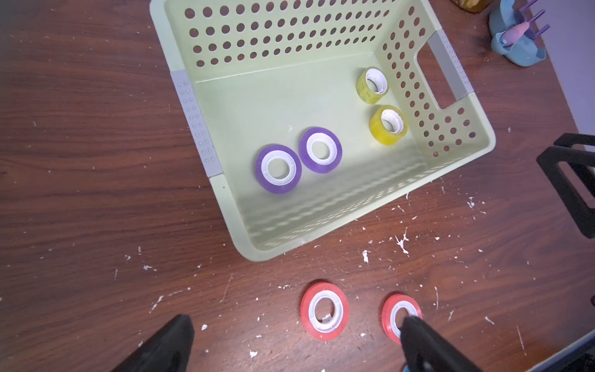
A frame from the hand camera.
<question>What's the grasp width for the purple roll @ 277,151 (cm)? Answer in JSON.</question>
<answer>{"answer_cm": 5.4}</answer>
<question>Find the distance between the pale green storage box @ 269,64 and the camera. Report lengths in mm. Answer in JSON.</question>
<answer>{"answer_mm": 270}</answer>
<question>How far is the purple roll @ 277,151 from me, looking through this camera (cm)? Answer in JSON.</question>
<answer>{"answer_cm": 24.7}</answer>
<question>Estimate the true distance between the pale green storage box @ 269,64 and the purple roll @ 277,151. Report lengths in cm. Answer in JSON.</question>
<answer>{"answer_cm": 11.5}</answer>
